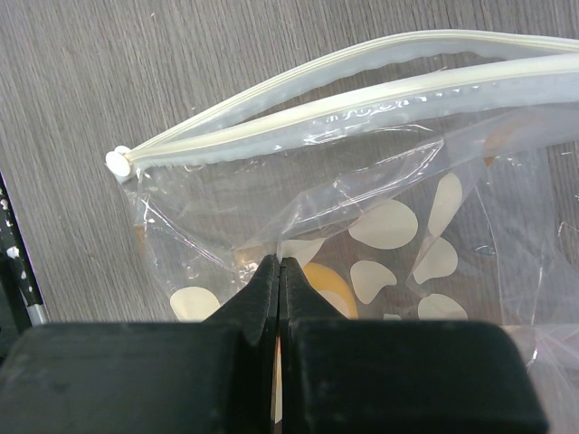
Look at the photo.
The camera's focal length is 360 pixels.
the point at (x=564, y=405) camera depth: 20.8 cm
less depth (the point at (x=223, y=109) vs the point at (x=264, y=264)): the point at (x=264, y=264)
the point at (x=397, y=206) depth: 20.4 cm
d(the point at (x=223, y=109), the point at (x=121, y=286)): 12.8 cm
